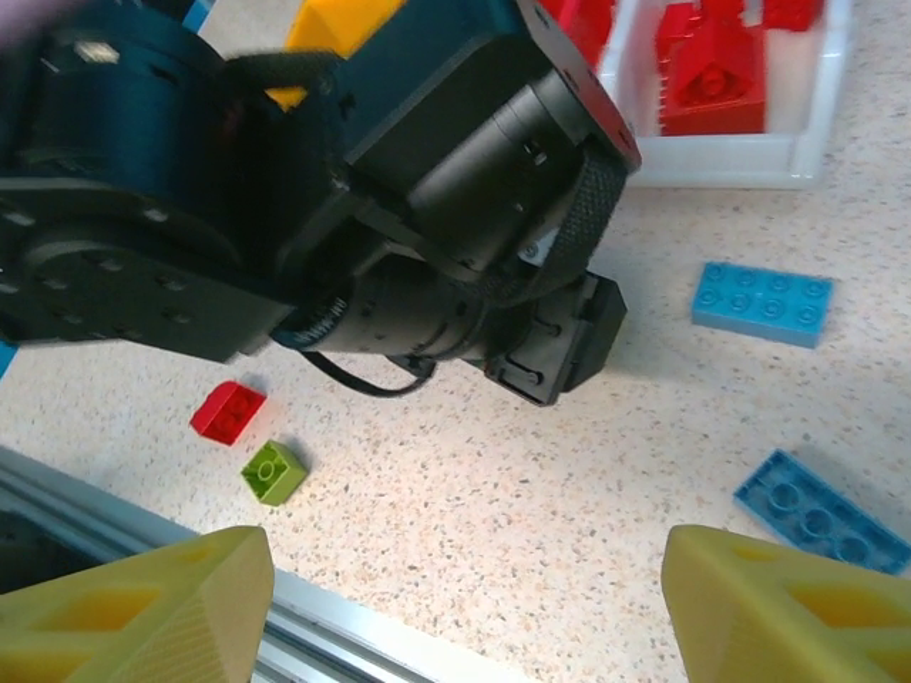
**Question:** If the wrist camera rolled 180 degrees about its lens axis, on which side of the blue brick located at (779,306) would the green lego located at (274,473) appear, left or right?
**Answer:** right

**Question:** Once the photo is flipped top to bottom, which side of the frame holds the red lego located at (229,409), left or right?
**Answer:** left

**Question:** With fake shallow focus locked on the nearest part of the scene, which of the blue brick located at (779,306) or the red lego located at (229,409) would look softer?
**Answer:** the red lego

**Question:** Looking through the camera, which side of the blue brick located at (779,306) does the red lego located at (229,409) sit on, left or right?
**Answer:** left

**Question:** In a top-to-bottom list of what's in the photo, would the green lego located at (274,473) be placed after the blue brick located at (779,306)?
**Answer:** yes

**Question:** Raising the minimum range of a depth filter until one of the red lego located at (229,409) or the blue brick located at (779,306) is dropped, which goes first?
**Answer:** the blue brick

